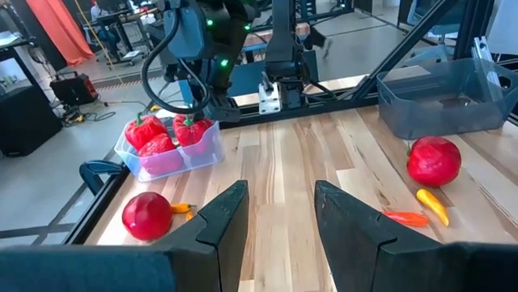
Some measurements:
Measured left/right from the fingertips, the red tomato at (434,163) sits 8.6 in right.
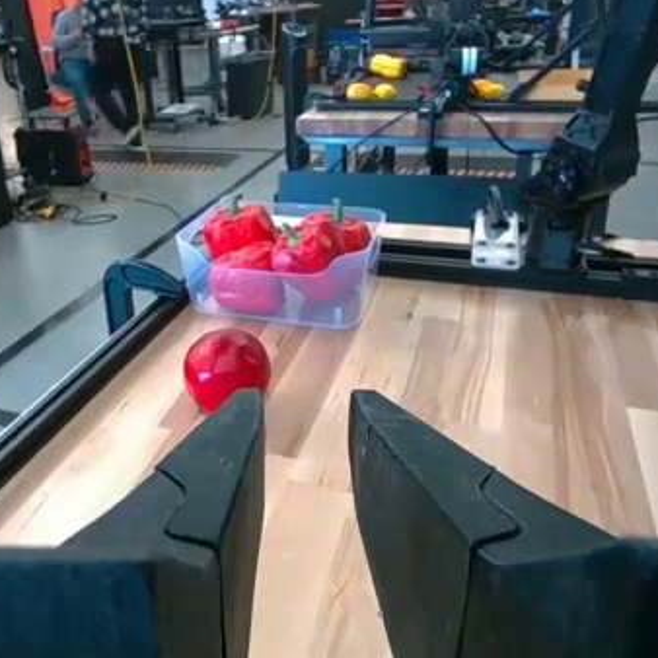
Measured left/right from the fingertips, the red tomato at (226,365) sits 1.3 in left.
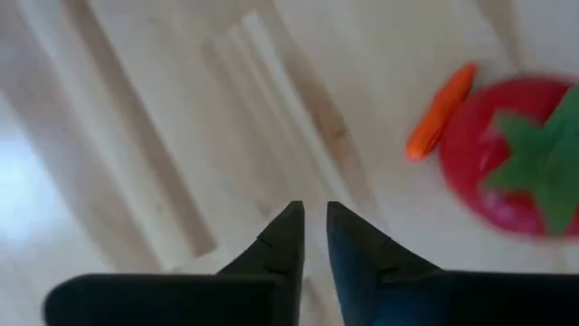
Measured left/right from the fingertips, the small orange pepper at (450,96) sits 2.7 in right.
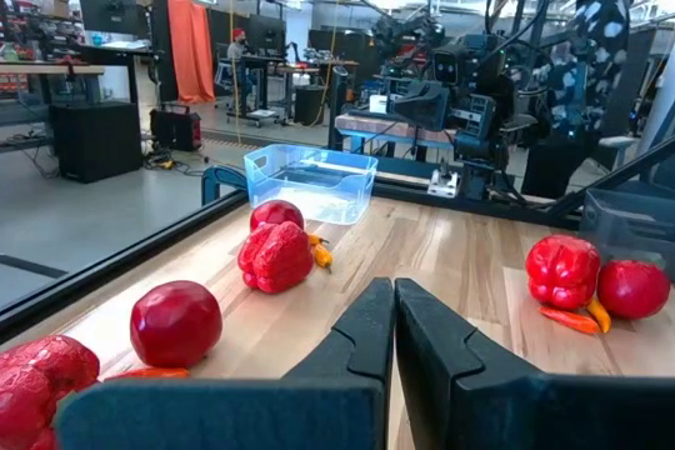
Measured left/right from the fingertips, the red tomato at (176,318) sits 5.7 in left.
